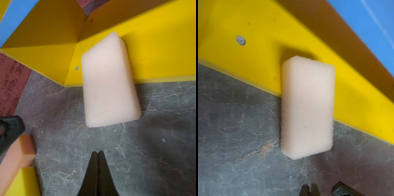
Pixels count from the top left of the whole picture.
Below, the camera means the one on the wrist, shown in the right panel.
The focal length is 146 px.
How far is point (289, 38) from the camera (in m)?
0.202
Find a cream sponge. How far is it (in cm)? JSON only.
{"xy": [308, 108], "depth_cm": 17.6}
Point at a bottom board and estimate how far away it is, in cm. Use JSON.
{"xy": [362, 97], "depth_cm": 31.4}
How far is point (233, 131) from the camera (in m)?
0.154
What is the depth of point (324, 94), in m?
0.189
